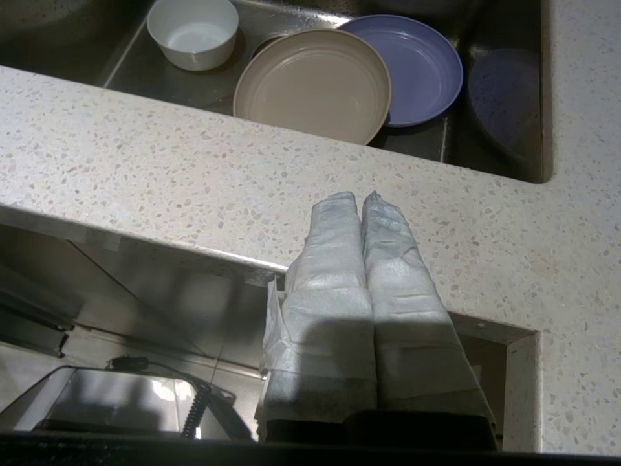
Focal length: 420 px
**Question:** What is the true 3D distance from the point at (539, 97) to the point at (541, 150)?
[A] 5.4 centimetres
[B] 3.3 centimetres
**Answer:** [A] 5.4 centimetres

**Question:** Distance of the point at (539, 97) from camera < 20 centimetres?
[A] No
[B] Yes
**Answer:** [A] No

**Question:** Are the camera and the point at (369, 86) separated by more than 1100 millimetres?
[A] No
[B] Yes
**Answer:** [A] No

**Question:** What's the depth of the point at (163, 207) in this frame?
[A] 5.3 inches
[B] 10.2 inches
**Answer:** [B] 10.2 inches

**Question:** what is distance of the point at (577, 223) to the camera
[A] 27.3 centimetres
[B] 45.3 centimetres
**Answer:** [A] 27.3 centimetres

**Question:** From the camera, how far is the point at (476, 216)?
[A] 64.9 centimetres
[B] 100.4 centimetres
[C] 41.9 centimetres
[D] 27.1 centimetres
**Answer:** [D] 27.1 centimetres

